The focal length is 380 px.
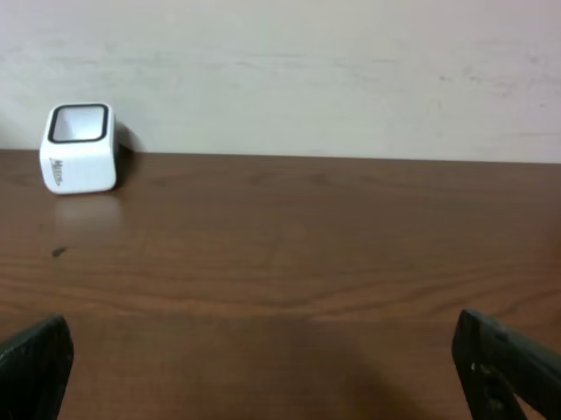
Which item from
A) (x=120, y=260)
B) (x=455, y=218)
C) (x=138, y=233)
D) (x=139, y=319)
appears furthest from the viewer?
(x=455, y=218)

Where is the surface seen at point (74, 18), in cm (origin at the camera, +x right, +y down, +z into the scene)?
(-28.5, -26.5, 50.0)

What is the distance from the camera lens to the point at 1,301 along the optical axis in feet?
1.027

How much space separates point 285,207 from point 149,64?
29.3 centimetres

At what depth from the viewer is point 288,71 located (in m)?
0.553

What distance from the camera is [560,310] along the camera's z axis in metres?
0.350

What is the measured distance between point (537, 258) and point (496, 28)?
0.326 meters

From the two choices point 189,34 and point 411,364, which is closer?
point 411,364

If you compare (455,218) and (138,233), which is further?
(455,218)

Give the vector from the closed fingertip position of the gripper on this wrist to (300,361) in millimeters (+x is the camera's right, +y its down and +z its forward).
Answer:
(21, 78, 190)

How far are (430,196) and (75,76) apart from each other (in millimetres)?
536

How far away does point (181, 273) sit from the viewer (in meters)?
0.359

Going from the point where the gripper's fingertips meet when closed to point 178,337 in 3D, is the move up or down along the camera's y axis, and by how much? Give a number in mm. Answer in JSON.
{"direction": "down", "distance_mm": 67}

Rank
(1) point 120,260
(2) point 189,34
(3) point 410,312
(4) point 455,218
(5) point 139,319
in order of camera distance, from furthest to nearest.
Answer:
(2) point 189,34 → (4) point 455,218 → (1) point 120,260 → (3) point 410,312 → (5) point 139,319

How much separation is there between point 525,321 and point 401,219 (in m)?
0.168

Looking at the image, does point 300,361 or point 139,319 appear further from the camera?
point 139,319

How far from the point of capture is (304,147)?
0.616 m

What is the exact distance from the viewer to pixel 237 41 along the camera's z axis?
1.732ft

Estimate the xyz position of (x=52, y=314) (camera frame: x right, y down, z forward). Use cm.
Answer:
(-19.2, 8.8, 30.6)

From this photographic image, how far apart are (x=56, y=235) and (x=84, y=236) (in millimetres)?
32

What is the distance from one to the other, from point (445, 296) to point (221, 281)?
8.11 inches

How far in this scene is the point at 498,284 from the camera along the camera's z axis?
1.230 feet

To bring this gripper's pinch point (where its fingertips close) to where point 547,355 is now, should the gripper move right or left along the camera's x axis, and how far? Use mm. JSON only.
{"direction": "right", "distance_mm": 55}

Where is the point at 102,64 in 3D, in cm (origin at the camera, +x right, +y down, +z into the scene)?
(-26.0, -21.2, 53.3)

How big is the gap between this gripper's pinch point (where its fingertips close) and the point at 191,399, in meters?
0.190

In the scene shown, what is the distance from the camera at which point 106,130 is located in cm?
48.4

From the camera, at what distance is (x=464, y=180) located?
1.876ft
